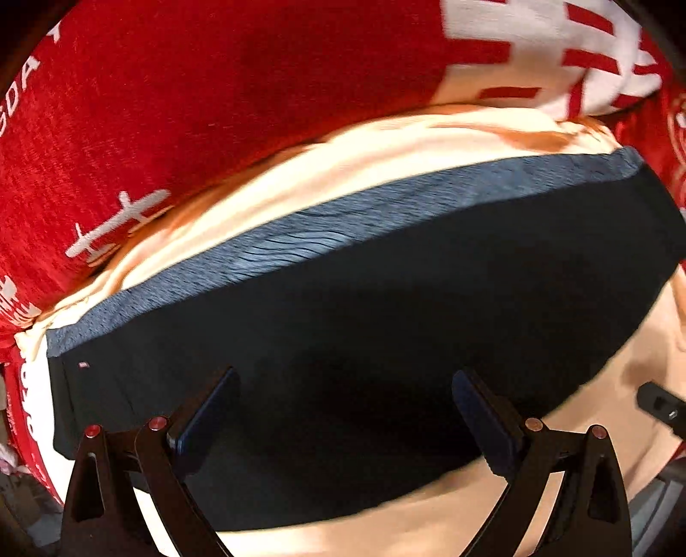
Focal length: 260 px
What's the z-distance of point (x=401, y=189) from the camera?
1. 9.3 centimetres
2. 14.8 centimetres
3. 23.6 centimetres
2.
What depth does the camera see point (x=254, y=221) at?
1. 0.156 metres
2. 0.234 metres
1.
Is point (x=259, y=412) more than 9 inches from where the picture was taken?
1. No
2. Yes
1.
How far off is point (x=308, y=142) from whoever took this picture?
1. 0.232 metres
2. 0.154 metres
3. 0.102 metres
2.
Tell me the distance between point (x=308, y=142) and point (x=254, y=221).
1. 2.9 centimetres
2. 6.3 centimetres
2.
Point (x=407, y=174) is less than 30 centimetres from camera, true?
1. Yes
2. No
1.
